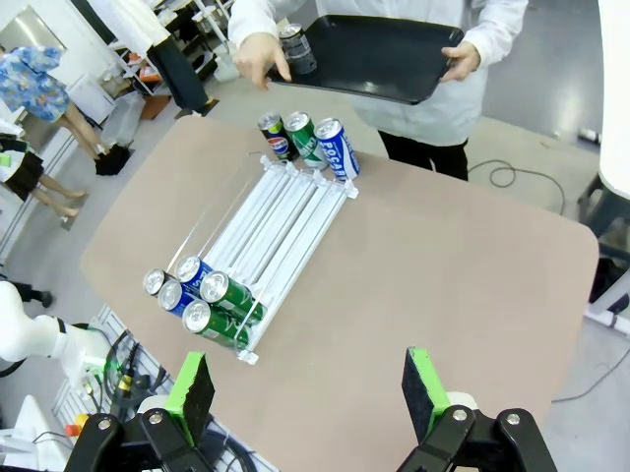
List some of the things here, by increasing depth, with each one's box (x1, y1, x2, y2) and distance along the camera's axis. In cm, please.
- green soda can: [182, 300, 251, 349], 51.2 cm
- white table: [81, 117, 598, 472], 51.9 cm
- green soda can: [200, 270, 266, 325], 52.3 cm
- blue soda can: [158, 280, 198, 318], 54.7 cm
- blue soda can: [175, 255, 213, 296], 55.8 cm
- blue soda can: [315, 118, 359, 181], 60.8 cm
- green soda can: [285, 111, 329, 170], 64.2 cm
- black soda can: [258, 112, 299, 161], 69.8 cm
- white can rack: [199, 155, 358, 365], 70.1 cm

